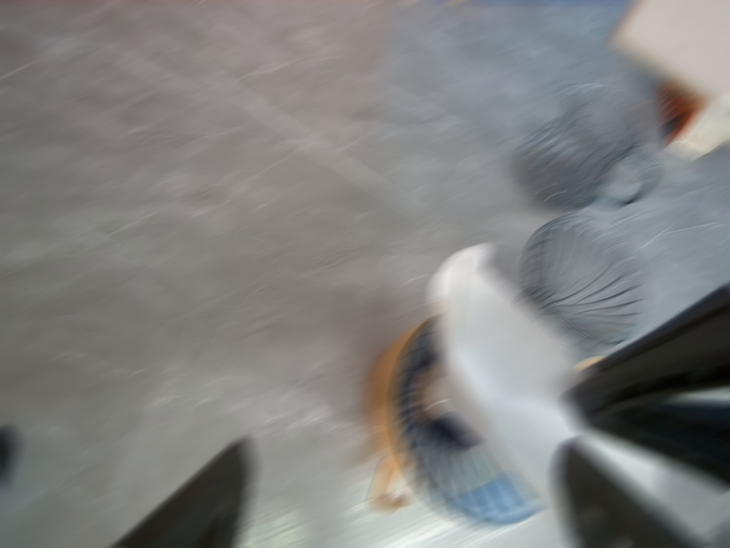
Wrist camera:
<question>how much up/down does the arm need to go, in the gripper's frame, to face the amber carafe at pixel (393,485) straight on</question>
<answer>Down 0.119 m</answer>
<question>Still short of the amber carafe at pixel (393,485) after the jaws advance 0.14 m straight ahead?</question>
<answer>No</answer>
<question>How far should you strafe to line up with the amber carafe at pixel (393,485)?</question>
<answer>Left 0.007 m</answer>
